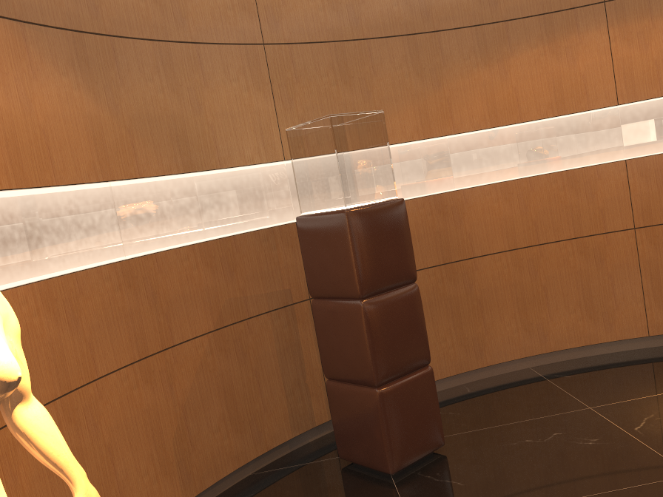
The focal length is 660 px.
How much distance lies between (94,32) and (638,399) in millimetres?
3807

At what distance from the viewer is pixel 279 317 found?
4152 millimetres

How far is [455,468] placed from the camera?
11.8ft

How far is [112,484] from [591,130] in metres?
4.02

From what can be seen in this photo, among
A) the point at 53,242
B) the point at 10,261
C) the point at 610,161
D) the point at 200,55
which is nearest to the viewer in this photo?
the point at 10,261

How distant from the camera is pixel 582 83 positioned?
16.0ft

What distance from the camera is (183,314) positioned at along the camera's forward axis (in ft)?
11.8

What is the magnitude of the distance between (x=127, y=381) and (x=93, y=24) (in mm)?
1805

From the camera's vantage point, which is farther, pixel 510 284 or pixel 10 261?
pixel 510 284

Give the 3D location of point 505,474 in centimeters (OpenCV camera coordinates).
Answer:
(90, 118, 343)

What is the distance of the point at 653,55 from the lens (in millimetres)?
4798

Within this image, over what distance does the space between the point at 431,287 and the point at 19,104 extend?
9.88 ft

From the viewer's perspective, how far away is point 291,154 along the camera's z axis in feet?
12.3

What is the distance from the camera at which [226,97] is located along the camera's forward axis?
3967 millimetres

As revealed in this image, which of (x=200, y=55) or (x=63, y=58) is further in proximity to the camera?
(x=200, y=55)

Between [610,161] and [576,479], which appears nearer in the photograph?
[576,479]

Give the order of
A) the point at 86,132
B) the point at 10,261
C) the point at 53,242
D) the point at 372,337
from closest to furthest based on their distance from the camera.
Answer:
the point at 10,261, the point at 53,242, the point at 86,132, the point at 372,337

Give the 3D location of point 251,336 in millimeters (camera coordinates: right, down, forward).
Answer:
(-490, 540, 3985)

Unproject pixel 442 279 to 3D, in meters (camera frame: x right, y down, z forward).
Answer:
(0.82, 0.23, 4.83)

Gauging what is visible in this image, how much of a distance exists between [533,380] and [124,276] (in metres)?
3.04

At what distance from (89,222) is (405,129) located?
95.4 inches

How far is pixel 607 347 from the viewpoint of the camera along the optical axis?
5.12 m

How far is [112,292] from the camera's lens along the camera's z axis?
126 inches
